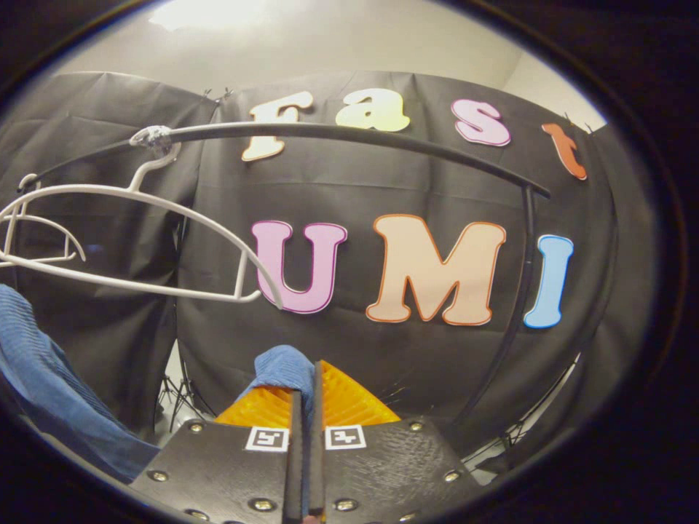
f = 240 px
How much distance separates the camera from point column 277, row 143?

Looks like 25.9 in.

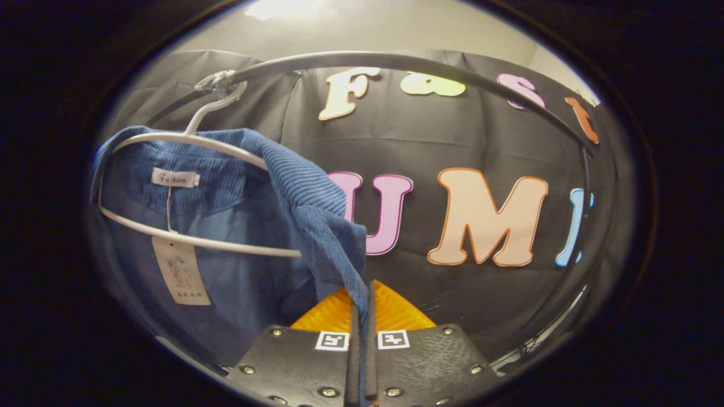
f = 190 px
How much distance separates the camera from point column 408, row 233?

Looks like 19.4 in.

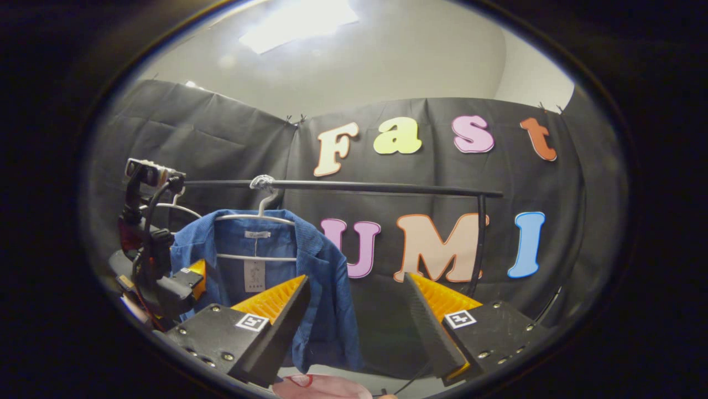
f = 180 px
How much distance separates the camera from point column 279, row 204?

Looks like 37.9 in.

